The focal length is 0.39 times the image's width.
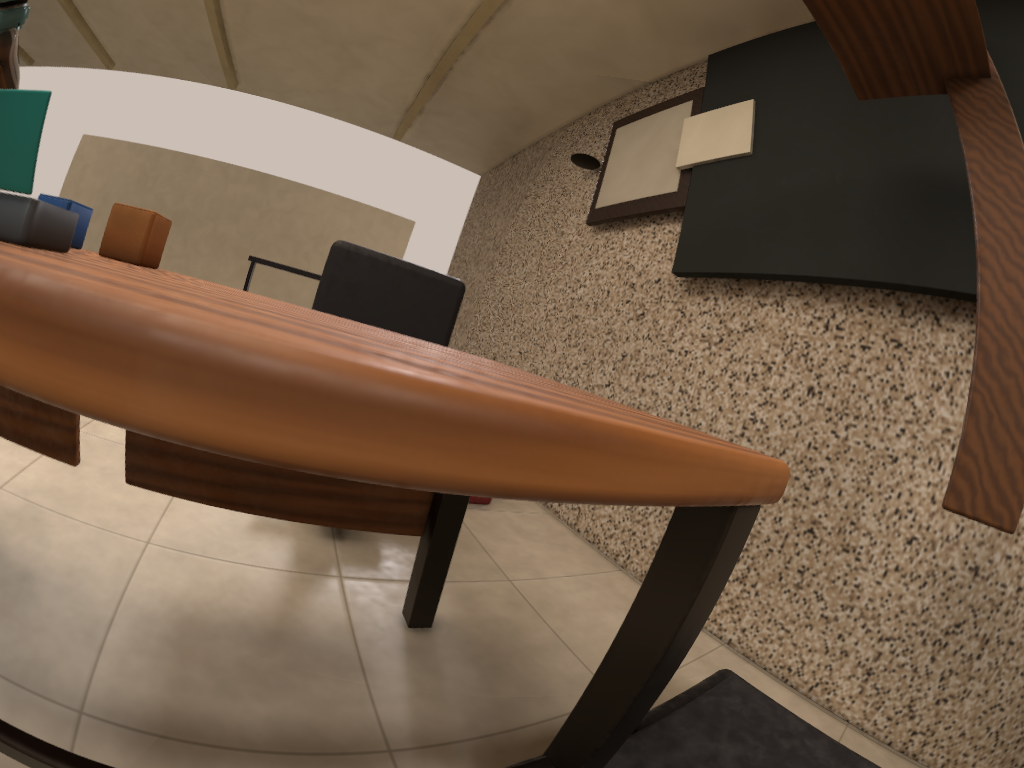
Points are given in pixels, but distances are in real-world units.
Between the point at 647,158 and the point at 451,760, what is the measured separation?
263.7 cm

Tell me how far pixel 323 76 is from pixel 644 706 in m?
4.686

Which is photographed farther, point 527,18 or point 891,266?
point 527,18

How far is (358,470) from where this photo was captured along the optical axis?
0.142m

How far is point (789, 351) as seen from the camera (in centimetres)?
121.0

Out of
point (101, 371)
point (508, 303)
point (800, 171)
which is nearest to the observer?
point (101, 371)

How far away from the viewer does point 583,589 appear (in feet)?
4.511

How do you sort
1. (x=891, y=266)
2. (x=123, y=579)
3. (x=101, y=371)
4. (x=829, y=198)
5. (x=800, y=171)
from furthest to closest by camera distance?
1. (x=800, y=171)
2. (x=829, y=198)
3. (x=891, y=266)
4. (x=123, y=579)
5. (x=101, y=371)

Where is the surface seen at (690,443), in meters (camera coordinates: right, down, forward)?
(0.119, 0.040, 0.246)

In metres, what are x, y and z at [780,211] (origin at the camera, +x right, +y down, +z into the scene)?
(1.045, -0.671, 1.204)

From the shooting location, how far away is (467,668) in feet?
2.665

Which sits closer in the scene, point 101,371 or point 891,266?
point 101,371

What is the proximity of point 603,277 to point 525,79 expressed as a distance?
1.884 m

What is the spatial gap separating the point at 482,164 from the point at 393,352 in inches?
194.23

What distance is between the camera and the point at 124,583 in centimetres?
53.9

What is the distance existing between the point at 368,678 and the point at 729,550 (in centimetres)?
79.9

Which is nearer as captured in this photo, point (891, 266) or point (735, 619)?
point (891, 266)

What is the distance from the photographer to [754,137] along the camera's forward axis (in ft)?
4.330

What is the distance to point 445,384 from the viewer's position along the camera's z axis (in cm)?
16.0

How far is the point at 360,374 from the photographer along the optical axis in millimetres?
138

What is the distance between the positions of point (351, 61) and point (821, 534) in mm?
4477

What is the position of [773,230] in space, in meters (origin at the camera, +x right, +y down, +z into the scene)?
(1.009, -0.592, 1.229)

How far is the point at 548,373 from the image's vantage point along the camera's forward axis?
2495mm
